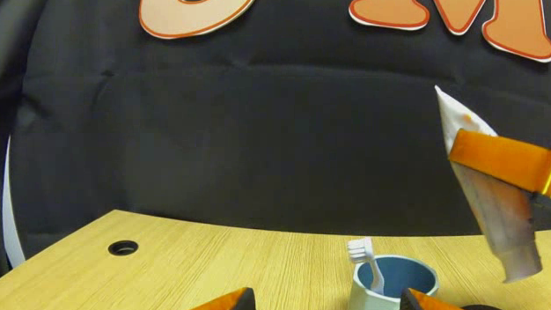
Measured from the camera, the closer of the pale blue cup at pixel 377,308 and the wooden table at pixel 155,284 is the pale blue cup.
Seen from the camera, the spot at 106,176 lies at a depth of 60cm.
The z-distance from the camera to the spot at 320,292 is 36cm.
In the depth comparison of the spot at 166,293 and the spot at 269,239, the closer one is the spot at 166,293.
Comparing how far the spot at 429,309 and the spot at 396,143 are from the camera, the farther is the spot at 396,143.
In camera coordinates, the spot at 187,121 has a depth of 51cm.
